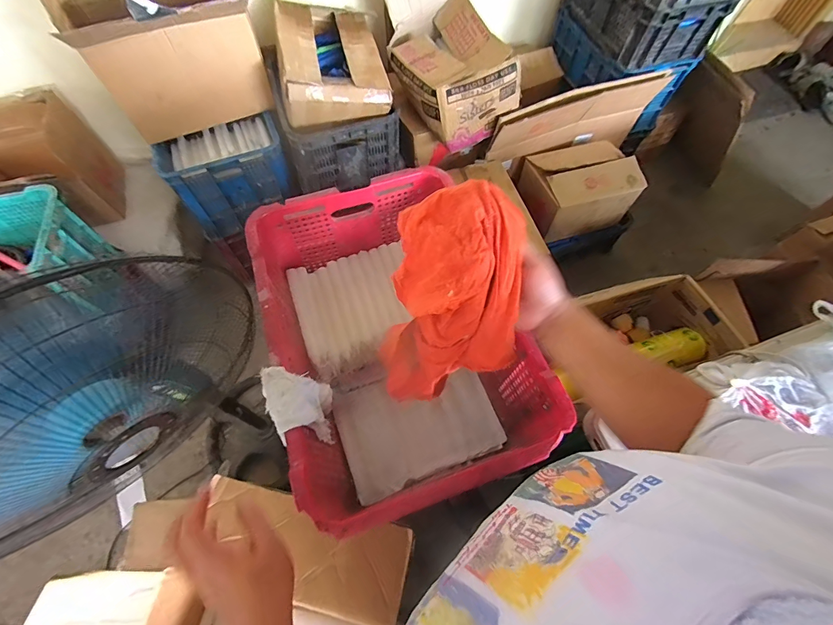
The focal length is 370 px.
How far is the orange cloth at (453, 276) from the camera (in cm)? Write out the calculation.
Endpoints: (461, 183), (438, 395)
Actual size ~ 24.8 cm
Apparent size = sqrt((461 - 438)**2 + (395 - 183)**2) = 213 px
Depth = focal length * actual size / apparent size = 370 * 24.8 / 213 = 43.1 cm
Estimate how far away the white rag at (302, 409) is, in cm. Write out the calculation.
Endpoints: (284, 368), (284, 446)
Actual size ~ 11.1 cm
Apparent size = 446 - 368 = 78 px
Depth = focal length * actual size / apparent size = 370 * 11.1 / 78 = 52.7 cm
